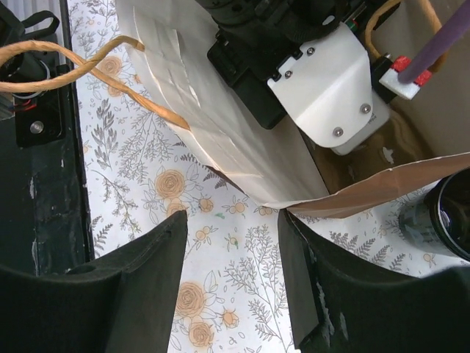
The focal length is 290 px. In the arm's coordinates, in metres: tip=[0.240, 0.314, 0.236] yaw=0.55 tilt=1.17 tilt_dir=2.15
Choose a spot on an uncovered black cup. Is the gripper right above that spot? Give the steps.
Uncovered black cup: pixel (435, 222)
Spot straight below the gripper: (245, 247)
Error right in the picture ≈ 0.174 m
Error up in the picture ≈ 0.013 m
Picture right, in the arm's axes = (cos(yaw), sin(yaw)) = (cos(0.55), sin(0.55)) = (0.853, 0.523)
Picture up, in the arm's axes = (-sin(yaw), cos(yaw)) = (-0.523, 0.853)
Move = error right × picture right + error up × picture up = 0.174 × (0.853, 0.523) + 0.013 × (-0.523, 0.853) = (0.142, 0.102) m
New position = tip + move = (0.240, 0.314) + (0.142, 0.102) = (0.382, 0.416) m
Length of the move = √(0.142² + 0.102²) = 0.175 m
Lined up (within 0.02 m)? 0.175 ≥ 0.02, so no
